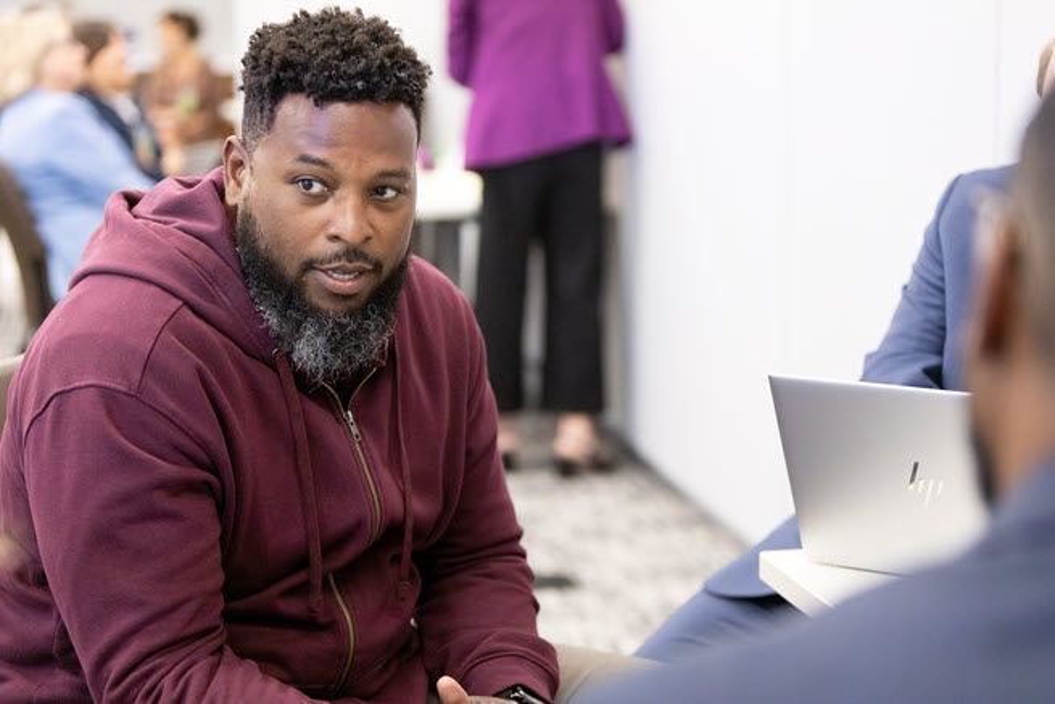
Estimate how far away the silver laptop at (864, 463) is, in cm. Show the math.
Edges: (787, 474), (976, 474)
Actual size ≈ 18.4 cm
Size in pixels = 976 - 787 = 189 px
Focal length ≈ 1590 px
Depth = focal length * actual size / size in pixels = 1590 * 18.4 / 189 = 154.8 cm
